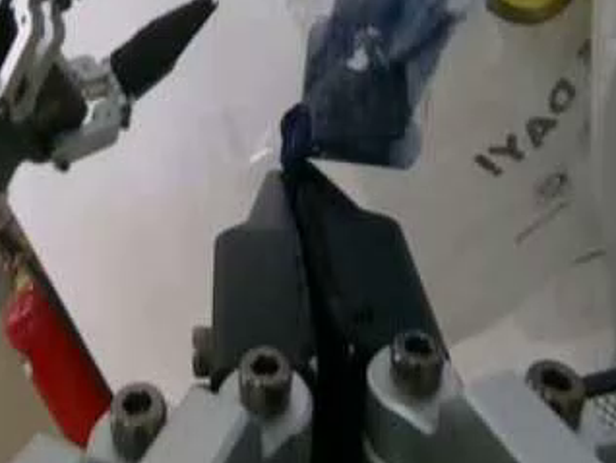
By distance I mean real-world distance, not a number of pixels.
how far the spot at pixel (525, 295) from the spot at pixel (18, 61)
about 33.4 cm
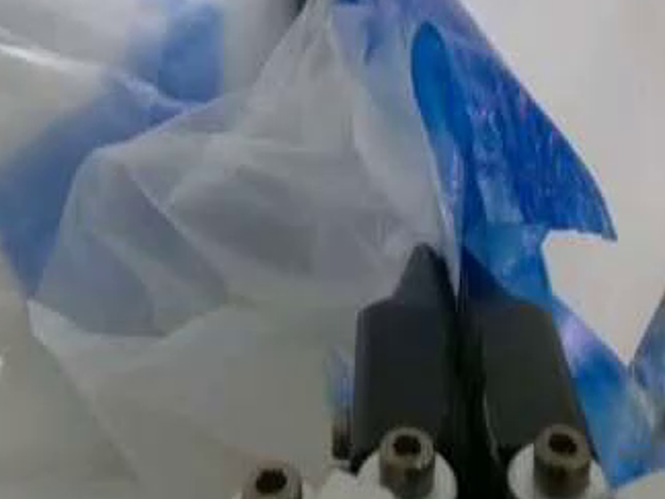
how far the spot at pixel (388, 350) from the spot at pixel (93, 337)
about 19.1 cm
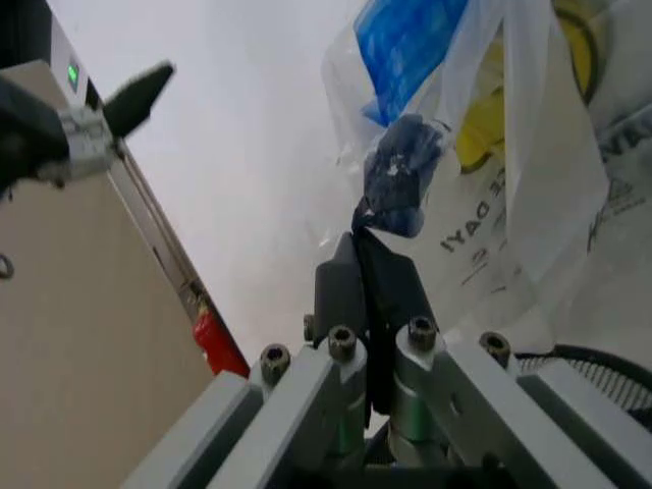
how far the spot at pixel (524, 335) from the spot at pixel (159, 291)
about 206.2 cm
